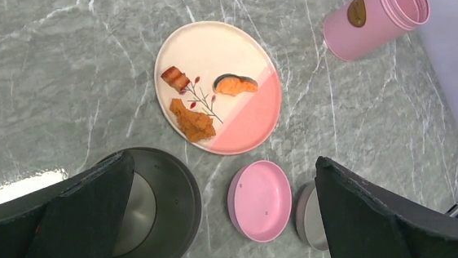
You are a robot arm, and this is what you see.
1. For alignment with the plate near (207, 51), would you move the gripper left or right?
left
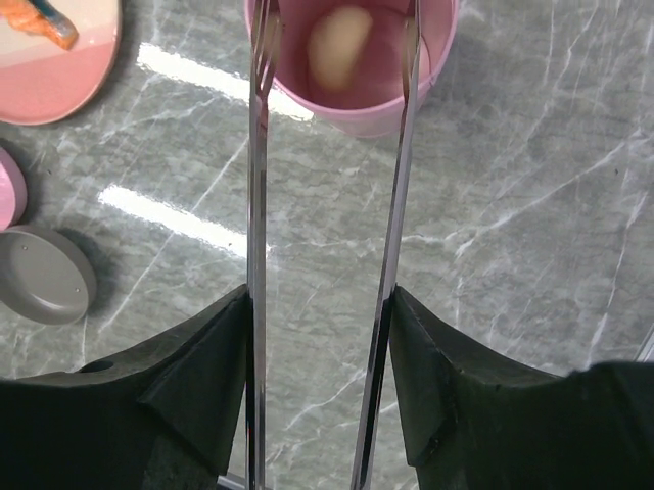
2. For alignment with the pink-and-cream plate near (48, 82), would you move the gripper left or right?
left
